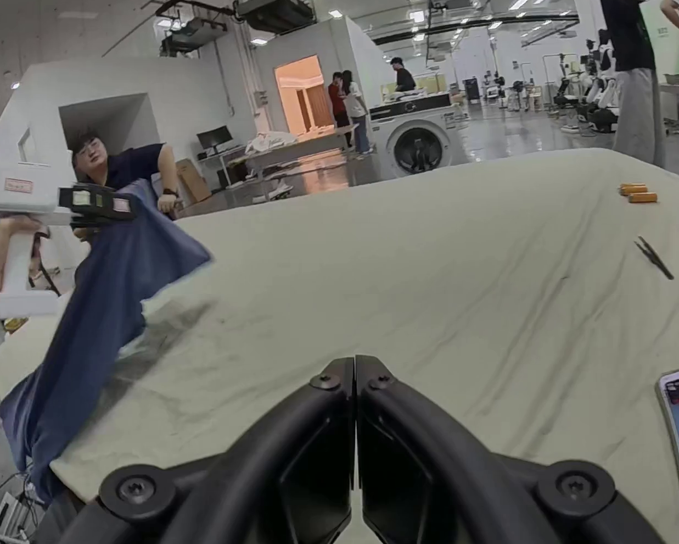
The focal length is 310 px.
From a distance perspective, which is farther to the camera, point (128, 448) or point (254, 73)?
point (254, 73)

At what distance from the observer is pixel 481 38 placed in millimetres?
5902

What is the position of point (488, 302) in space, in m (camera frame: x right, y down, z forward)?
(0.202, 0.047, 0.396)

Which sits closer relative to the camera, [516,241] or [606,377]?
[606,377]

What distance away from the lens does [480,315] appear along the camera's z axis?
1.254 feet

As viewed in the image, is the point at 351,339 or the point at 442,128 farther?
the point at 442,128

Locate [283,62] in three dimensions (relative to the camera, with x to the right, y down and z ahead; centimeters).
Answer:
(-138.9, -476.6, 603.8)

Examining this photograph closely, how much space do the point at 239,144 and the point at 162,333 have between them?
22.890 ft

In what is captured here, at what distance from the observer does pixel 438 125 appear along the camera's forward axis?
1.887m

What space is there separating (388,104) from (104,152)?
1855 millimetres

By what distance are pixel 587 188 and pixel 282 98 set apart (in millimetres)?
7374

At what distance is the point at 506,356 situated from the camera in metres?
0.311

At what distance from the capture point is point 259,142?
2280 millimetres

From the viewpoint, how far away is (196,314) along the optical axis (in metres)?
0.583

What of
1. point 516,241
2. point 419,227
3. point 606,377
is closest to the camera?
point 606,377

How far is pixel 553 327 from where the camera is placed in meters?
0.315

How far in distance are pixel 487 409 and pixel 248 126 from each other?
7.278 m

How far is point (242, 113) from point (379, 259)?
22.907 feet

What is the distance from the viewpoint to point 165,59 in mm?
4627

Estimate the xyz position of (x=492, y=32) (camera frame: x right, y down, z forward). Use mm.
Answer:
(3906, -6048, 5710)

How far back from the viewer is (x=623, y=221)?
0.426 m

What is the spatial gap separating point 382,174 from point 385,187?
48.57 inches

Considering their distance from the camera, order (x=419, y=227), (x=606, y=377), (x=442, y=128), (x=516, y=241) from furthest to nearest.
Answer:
(x=442, y=128), (x=419, y=227), (x=516, y=241), (x=606, y=377)
